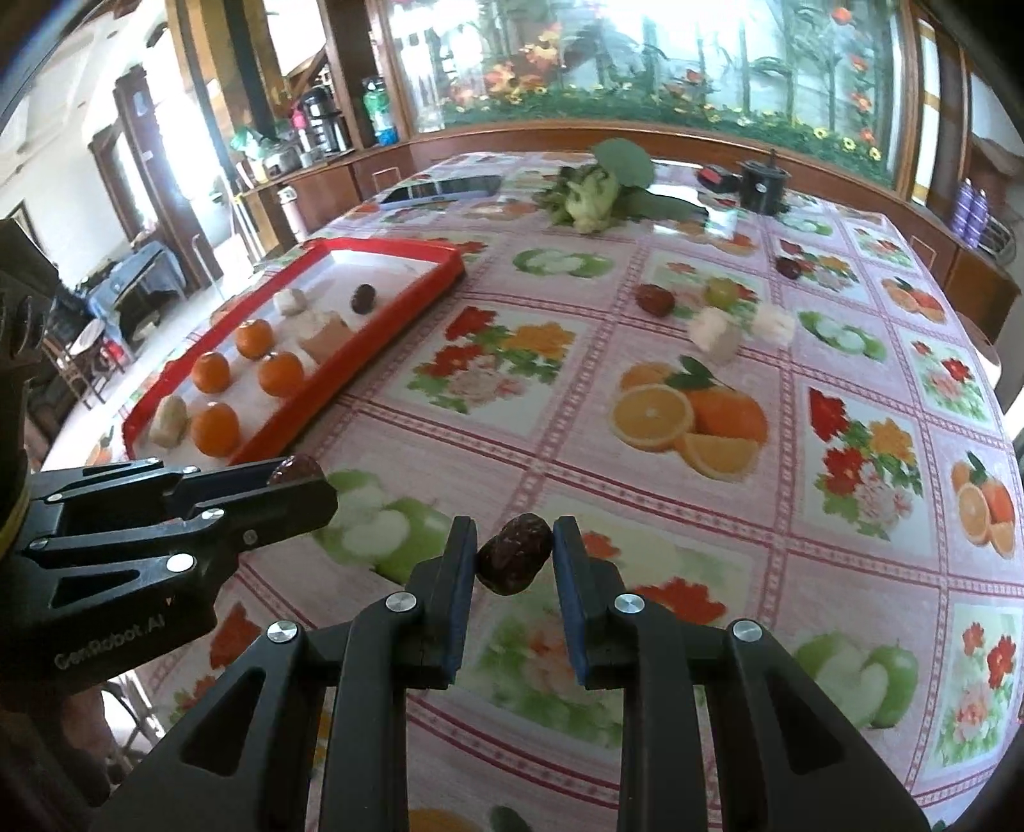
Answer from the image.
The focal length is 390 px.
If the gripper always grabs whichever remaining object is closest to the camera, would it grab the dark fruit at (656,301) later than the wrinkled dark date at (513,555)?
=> yes
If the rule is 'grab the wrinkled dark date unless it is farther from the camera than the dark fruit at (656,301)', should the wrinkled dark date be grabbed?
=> yes
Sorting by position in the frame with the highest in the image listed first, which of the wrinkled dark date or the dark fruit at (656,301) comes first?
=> the dark fruit
